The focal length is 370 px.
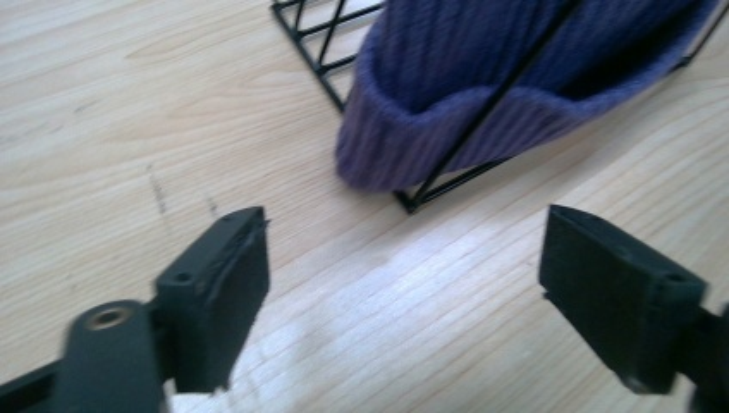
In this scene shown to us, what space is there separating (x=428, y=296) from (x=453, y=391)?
36mm

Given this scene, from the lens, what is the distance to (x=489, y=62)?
4.88 inches

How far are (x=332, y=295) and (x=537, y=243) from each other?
3.66 inches

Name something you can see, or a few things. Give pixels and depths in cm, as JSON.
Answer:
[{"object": "beanie", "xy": [480, 78], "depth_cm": 12.8}]

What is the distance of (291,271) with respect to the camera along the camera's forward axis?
161 millimetres

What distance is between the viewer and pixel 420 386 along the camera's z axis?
14.1 centimetres

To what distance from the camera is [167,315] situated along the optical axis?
6.5 cm

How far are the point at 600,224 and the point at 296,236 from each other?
0.12m

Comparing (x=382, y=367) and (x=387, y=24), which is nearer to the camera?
(x=387, y=24)

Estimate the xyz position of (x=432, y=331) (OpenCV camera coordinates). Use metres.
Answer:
(0.027, 0.050, 0.150)

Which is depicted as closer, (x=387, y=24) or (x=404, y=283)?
(x=387, y=24)

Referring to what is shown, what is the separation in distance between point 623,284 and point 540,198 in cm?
11.1

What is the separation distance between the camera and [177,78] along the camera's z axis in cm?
20.8

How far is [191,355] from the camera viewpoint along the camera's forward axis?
0.07m

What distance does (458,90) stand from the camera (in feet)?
0.42

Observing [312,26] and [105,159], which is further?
[312,26]

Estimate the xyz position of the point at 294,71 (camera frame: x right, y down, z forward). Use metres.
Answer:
(-0.040, -0.076, 0.210)

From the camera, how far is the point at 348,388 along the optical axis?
0.463 feet
